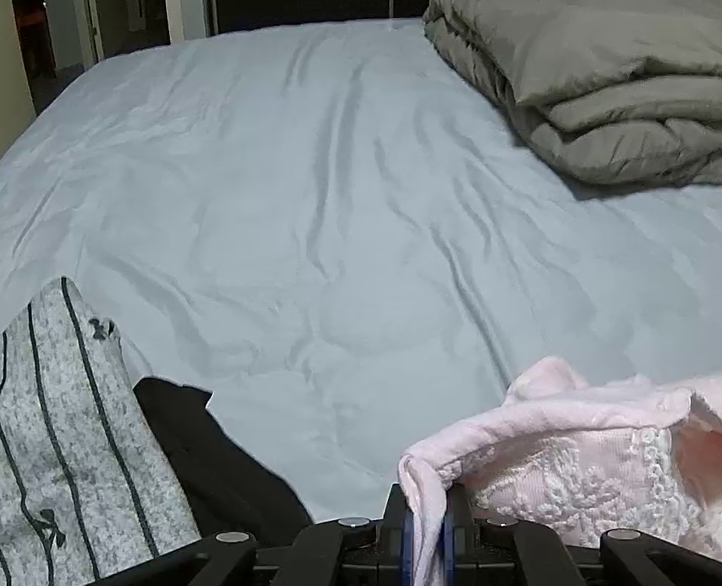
- In terms of distance from the camera, by what margin does pixel (93, 197) exceed pixel (260, 510)?
- around 46 centimeters
- Which is farther from the spot the photo was taken from, pixel (91, 480) or pixel (235, 386)?
- pixel (235, 386)
- Which is the more faraway one, pixel (10, 32) or pixel (431, 400)?
- pixel (10, 32)
